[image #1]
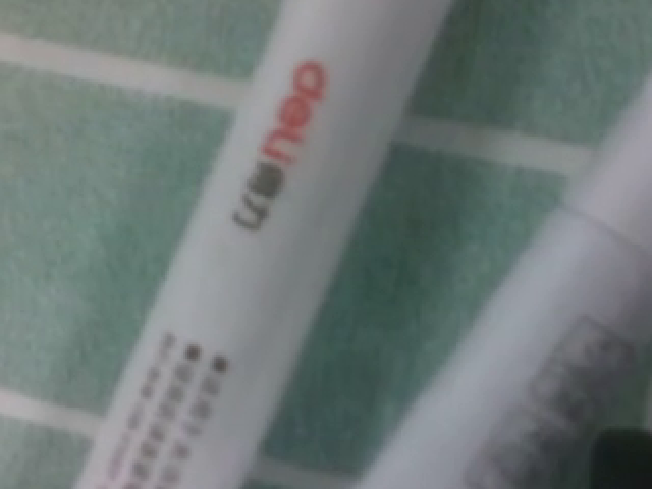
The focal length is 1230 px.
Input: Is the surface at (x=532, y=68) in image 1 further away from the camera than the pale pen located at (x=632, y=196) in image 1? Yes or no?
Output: yes
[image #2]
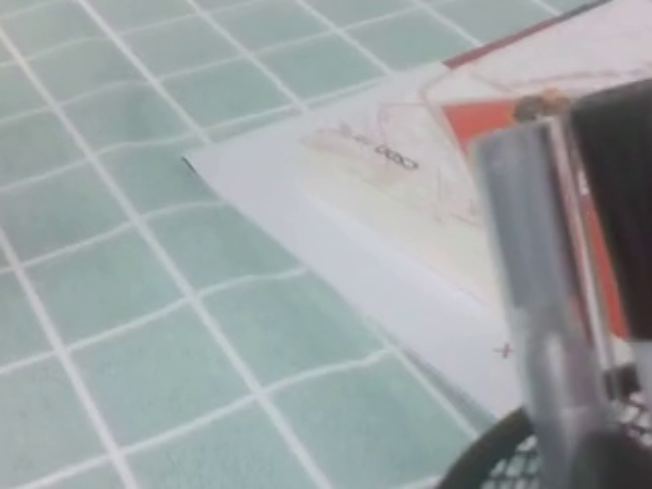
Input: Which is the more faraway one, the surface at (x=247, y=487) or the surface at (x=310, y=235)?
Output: The farther one is the surface at (x=310, y=235).
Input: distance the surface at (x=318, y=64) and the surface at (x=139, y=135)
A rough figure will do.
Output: Close to 83 mm.
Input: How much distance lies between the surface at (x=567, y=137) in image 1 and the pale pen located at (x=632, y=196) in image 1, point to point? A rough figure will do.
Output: I'd say 21 mm.
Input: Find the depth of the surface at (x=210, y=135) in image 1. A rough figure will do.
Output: 144 mm.
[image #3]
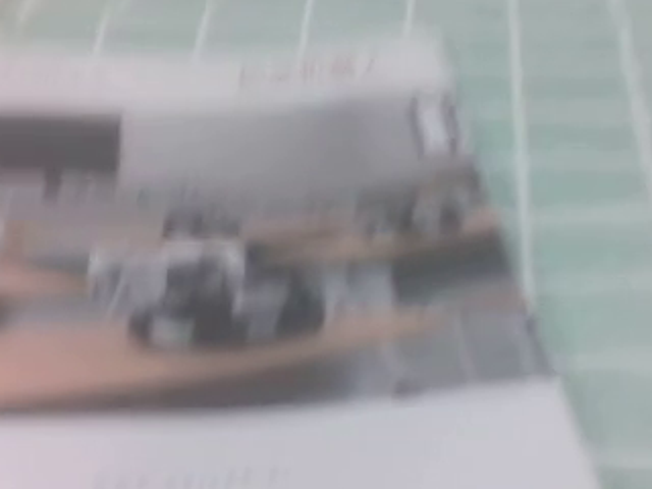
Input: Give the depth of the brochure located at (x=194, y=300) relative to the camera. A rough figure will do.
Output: Maybe 388 mm.
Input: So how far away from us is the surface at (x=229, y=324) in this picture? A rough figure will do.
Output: The depth is 378 mm.
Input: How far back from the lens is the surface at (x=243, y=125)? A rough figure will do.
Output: Roughly 479 mm from the viewpoint.
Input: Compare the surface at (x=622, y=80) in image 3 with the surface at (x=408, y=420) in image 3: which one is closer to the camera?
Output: The surface at (x=408, y=420) in image 3, by the look of it.
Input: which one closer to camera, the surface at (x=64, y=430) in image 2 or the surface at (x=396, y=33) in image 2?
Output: Pretty sure it's the surface at (x=64, y=430) in image 2.
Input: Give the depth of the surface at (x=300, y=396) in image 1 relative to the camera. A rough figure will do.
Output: Close to 142 mm.
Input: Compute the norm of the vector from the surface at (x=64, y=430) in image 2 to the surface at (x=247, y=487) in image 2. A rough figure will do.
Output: Around 55 mm.
